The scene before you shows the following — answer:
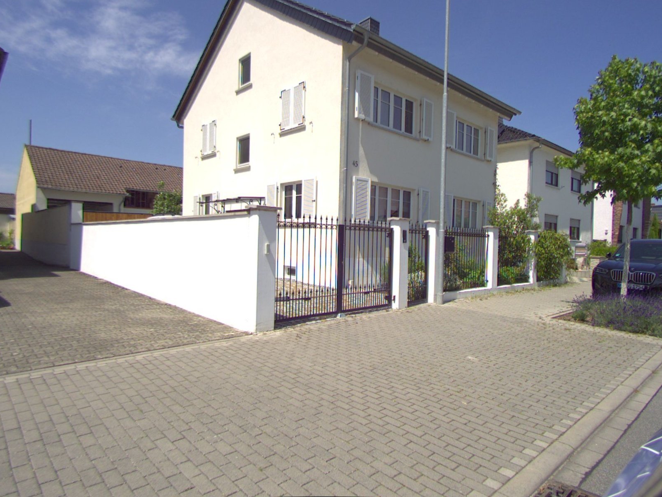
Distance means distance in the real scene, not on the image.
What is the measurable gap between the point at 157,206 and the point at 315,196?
14533mm

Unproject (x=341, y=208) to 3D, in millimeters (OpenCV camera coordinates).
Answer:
(284, -1063, 11317)

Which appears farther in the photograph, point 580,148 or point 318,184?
point 318,184

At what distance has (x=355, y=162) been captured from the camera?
11.6 metres

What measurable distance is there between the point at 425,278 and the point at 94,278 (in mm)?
9562

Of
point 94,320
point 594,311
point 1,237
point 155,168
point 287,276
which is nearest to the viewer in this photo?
point 94,320

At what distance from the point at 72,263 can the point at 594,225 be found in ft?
109

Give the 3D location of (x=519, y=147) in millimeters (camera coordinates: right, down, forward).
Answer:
(9482, -4898, 20740)

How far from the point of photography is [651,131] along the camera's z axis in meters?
7.95

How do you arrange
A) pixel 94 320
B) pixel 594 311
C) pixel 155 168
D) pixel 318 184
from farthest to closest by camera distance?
pixel 155 168
pixel 318 184
pixel 594 311
pixel 94 320

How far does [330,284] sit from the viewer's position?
11.3m

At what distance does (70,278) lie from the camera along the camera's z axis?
12.1 metres

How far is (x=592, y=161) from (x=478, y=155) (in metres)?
8.35

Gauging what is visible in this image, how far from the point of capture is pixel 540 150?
2108 centimetres

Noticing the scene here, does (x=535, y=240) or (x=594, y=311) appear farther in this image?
(x=535, y=240)

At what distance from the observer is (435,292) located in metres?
9.52

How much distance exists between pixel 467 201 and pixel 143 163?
24.7m

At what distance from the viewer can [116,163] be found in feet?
94.2

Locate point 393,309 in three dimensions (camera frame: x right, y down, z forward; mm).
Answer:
(1273, 1179, 8343)

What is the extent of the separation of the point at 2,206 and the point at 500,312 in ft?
157

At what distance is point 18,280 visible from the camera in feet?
37.2

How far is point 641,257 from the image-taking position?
1029cm

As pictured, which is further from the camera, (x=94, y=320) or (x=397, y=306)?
(x=397, y=306)
